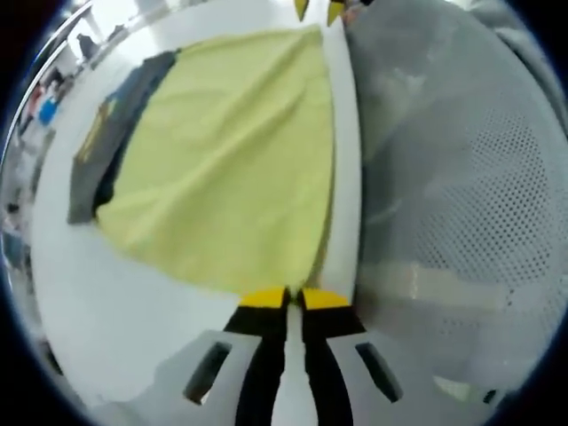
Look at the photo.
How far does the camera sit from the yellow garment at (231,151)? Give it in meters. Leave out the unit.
0.142

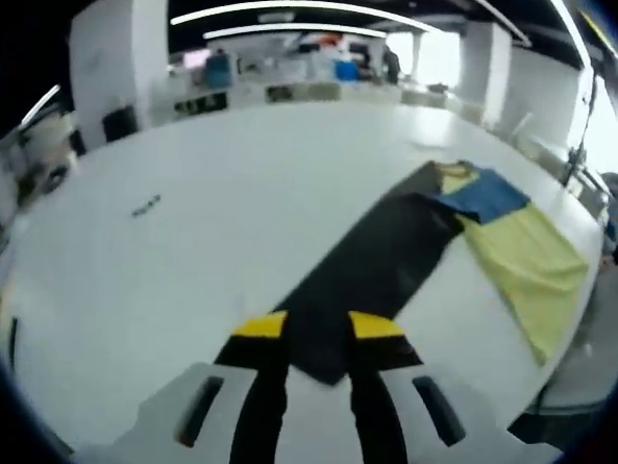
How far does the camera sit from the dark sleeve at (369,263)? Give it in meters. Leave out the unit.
0.239

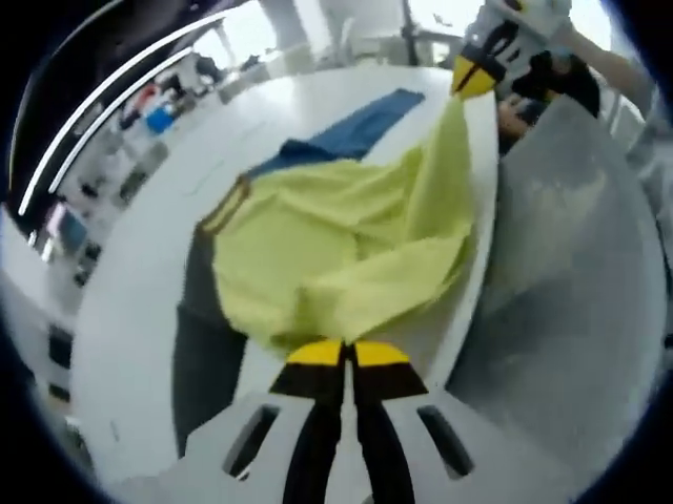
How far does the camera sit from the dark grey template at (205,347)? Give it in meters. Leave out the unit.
0.224

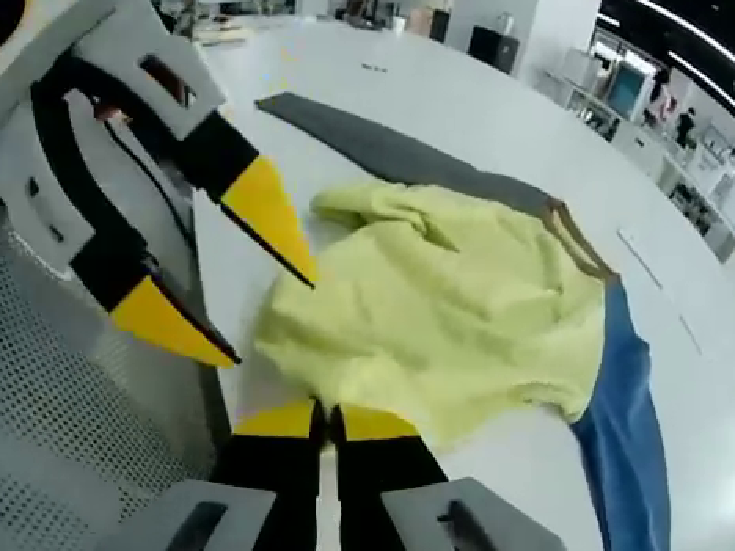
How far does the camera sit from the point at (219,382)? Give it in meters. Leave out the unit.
0.201

